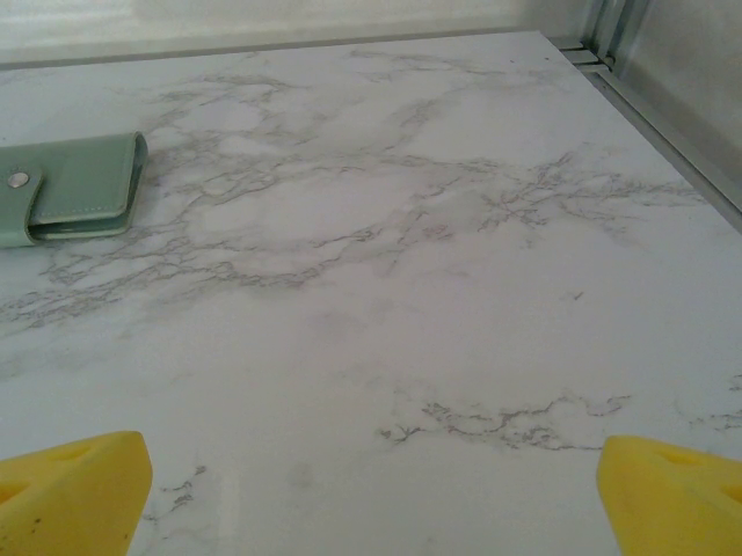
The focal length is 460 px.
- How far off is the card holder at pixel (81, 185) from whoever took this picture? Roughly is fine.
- Roughly 237 millimeters from the viewpoint.
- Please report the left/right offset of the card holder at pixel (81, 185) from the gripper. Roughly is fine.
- That's 154 millimeters to the left.
